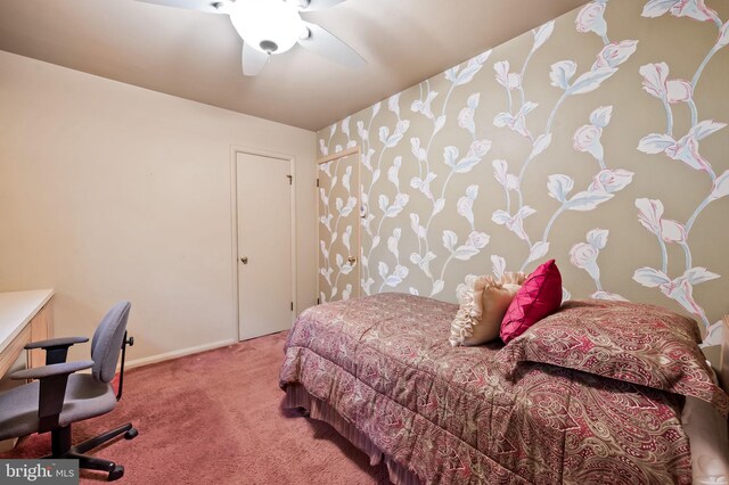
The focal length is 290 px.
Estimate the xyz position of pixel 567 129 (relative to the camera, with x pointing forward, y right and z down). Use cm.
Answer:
(177, 125, -70)

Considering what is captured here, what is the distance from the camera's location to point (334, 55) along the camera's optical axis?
5.71 ft

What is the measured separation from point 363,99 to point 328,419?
2.77 m

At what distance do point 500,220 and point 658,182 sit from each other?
816 millimetres

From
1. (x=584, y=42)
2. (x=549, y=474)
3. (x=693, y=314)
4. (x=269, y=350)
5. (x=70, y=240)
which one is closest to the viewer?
(x=549, y=474)

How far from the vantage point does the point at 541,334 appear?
1033 millimetres

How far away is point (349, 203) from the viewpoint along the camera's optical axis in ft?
10.9

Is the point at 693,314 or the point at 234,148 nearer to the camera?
the point at 693,314

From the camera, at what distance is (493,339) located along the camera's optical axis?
55.6 inches

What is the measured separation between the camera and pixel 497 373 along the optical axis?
3.61ft

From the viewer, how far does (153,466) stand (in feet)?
4.97

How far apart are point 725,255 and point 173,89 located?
394 centimetres

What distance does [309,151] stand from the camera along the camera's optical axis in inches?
148

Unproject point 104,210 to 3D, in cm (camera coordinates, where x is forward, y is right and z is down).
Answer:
(248, -224, -28)

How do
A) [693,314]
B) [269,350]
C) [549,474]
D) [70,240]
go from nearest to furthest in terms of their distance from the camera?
[549,474]
[693,314]
[70,240]
[269,350]

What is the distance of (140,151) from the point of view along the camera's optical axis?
2.62m

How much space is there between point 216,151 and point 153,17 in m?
1.36

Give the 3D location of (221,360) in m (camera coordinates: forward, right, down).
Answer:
(2.79, -1.39, 1.14)

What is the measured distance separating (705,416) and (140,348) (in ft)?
12.0

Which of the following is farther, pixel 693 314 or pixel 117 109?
pixel 117 109

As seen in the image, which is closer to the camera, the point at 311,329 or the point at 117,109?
the point at 311,329

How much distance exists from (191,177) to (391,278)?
2.25 m

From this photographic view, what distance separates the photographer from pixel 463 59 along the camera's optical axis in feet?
7.27
